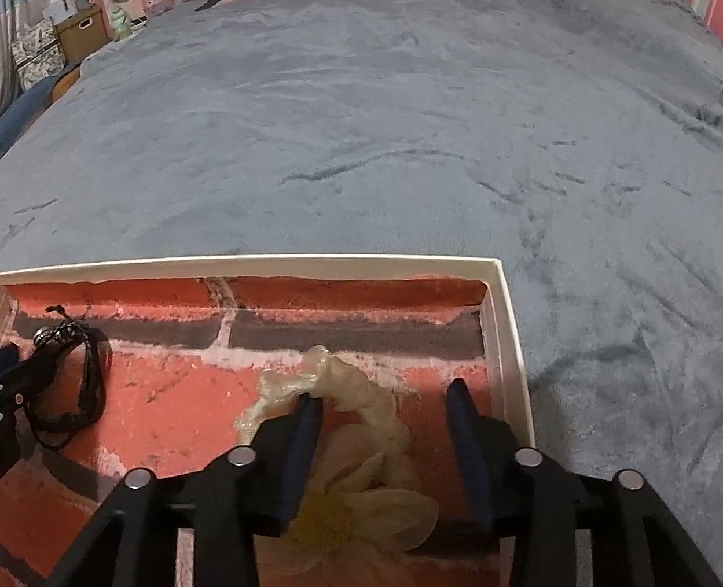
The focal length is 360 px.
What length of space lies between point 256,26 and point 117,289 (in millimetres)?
600

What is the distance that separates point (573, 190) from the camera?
0.205 metres

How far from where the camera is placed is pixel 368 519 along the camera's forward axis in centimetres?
10.5

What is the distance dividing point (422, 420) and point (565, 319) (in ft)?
0.283

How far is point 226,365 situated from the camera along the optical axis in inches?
5.82

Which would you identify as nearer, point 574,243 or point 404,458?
point 404,458

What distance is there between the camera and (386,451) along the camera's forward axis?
118mm

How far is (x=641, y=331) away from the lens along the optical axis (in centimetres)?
14.5

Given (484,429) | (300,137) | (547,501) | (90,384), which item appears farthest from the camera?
(300,137)

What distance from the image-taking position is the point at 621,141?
24.8 centimetres

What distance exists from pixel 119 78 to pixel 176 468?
663 mm

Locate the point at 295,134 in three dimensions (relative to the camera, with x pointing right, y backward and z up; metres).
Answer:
(-0.051, -0.249, 0.120)

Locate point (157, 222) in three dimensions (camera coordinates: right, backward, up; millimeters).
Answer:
(-136, -207, 47)

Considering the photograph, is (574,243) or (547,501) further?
(574,243)

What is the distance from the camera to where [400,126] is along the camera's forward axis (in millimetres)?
248

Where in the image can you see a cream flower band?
(364,395)

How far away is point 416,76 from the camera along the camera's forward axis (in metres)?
0.308

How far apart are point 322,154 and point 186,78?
12.35 inches
